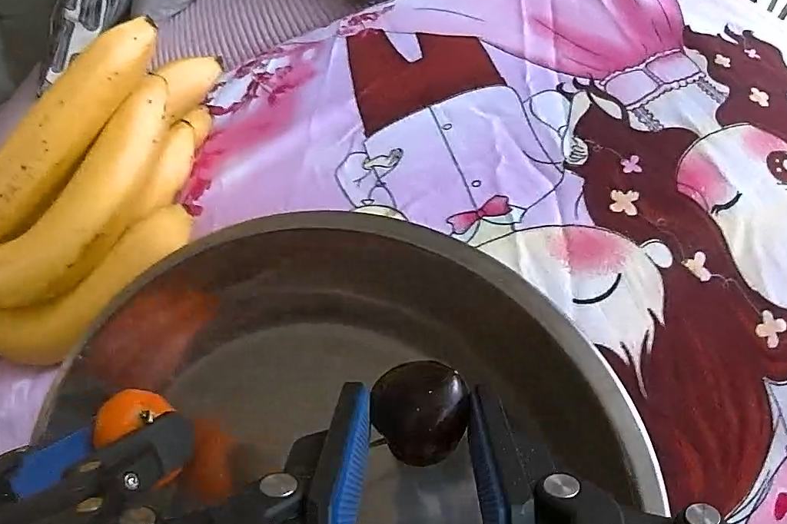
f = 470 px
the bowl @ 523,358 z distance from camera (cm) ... 13.9
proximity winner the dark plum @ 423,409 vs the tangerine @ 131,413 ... dark plum
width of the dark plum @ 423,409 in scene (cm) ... 2.6
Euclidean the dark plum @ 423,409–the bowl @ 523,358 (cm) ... 3.8
